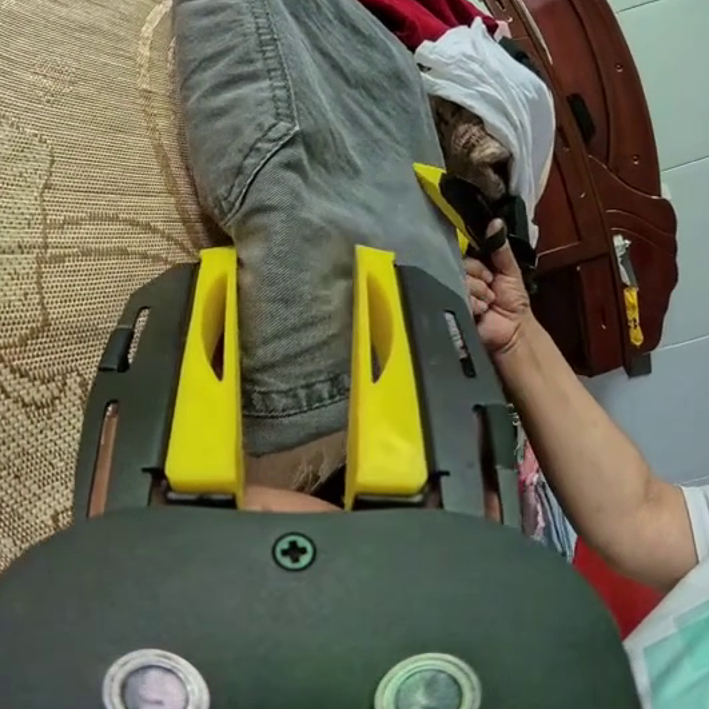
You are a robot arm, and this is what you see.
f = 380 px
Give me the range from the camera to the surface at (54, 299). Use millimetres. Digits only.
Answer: 110
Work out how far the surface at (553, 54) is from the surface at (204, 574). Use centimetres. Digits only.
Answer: 151.0
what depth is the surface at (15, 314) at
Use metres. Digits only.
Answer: 0.096
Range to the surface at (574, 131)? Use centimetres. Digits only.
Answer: 93.2
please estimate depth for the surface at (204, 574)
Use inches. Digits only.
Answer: 2.0
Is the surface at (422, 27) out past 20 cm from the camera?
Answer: Yes.
